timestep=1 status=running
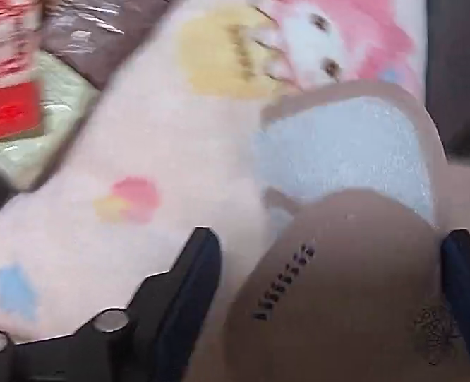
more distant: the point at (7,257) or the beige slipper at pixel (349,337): point at (7,257)
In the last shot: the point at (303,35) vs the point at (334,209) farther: point at (303,35)
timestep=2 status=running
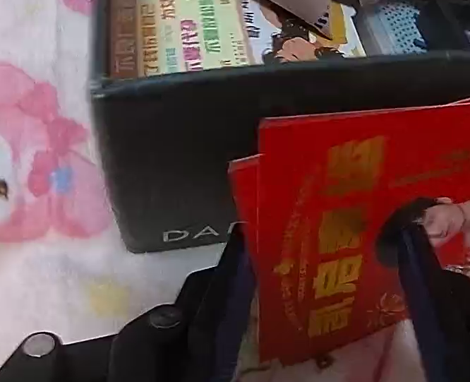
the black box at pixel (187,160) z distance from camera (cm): 10
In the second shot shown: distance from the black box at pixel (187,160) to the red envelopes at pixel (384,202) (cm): 5
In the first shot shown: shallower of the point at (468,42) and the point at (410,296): point at (410,296)
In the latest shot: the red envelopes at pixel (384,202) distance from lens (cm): 11
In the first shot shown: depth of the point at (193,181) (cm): 15
